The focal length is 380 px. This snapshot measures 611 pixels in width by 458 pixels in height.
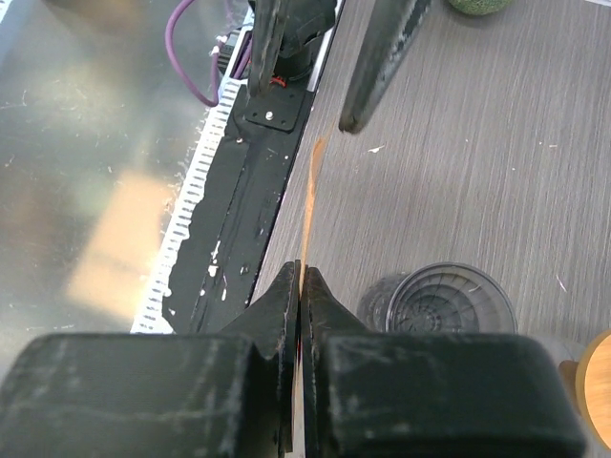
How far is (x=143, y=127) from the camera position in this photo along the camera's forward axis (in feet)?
1.67

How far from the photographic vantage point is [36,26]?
536 millimetres

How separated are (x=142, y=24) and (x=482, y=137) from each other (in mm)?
510

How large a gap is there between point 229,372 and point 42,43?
2.233 ft

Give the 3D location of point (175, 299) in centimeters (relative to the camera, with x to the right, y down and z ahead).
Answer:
(-16.4, 8.8, 46.5)

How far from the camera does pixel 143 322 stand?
460 mm

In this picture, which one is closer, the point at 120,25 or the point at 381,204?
the point at 381,204

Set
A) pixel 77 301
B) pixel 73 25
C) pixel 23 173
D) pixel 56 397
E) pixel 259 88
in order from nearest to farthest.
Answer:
pixel 56 397, pixel 259 88, pixel 77 301, pixel 23 173, pixel 73 25

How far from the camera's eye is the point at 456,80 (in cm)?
52.4

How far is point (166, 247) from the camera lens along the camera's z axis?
0.48m

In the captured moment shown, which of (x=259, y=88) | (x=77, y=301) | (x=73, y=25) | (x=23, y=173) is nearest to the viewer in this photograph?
(x=259, y=88)

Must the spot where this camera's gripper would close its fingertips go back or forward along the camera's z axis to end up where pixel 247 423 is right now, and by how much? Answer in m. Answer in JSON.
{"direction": "back", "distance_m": 0.106}

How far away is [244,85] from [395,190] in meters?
0.25

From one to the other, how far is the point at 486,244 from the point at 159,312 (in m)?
0.42

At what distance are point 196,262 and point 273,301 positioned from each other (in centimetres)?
39.4

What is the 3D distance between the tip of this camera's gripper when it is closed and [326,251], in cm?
33.1

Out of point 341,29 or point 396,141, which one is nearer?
point 396,141

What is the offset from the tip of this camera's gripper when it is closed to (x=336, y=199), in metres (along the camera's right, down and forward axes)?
(0.042, -0.056, 0.342)

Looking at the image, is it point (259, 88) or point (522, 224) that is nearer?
point (259, 88)

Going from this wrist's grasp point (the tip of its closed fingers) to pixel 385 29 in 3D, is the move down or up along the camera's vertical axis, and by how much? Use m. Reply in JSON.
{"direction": "up", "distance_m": 0.072}

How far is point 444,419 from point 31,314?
1.852 feet

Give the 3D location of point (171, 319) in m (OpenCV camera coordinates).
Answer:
(-0.167, 0.112, 0.460)

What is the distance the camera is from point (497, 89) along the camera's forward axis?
1.714 ft

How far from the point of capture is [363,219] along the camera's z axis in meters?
0.49

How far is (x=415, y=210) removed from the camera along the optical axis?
0.49 metres

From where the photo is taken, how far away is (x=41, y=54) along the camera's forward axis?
0.53m

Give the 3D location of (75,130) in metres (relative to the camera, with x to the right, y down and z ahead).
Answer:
(-0.316, -0.135, 0.506)
